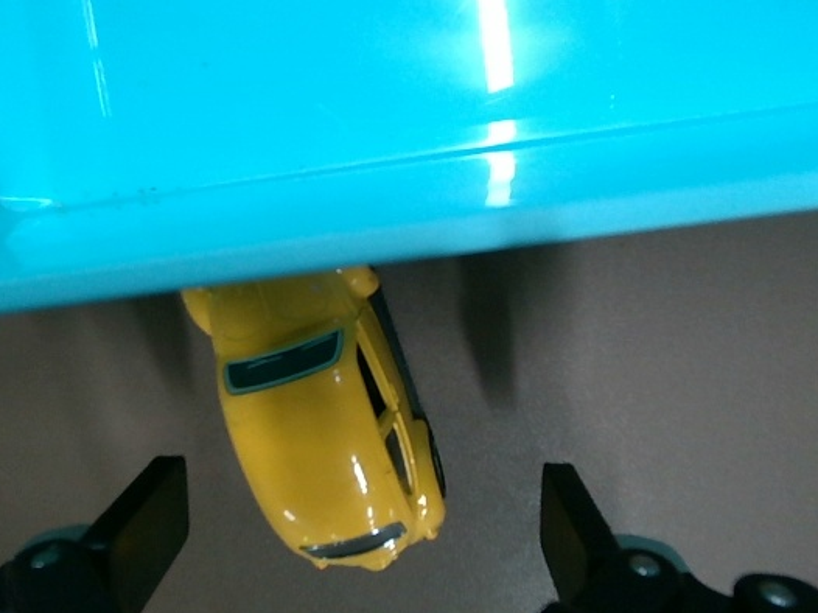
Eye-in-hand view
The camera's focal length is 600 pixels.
How far past the fingertips, in the pointing direction, is the turquoise bin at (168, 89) (metres)?
About 0.005 m.
Which direction, left or right, aligns the end effector with the turquoise bin?
Pretty sure it's left.
In gripper coordinates, how is the yellow beetle car offset from the fingertips (metres)?
0.006 m left, 0.026 m up and 0.022 m back, gripper frame.
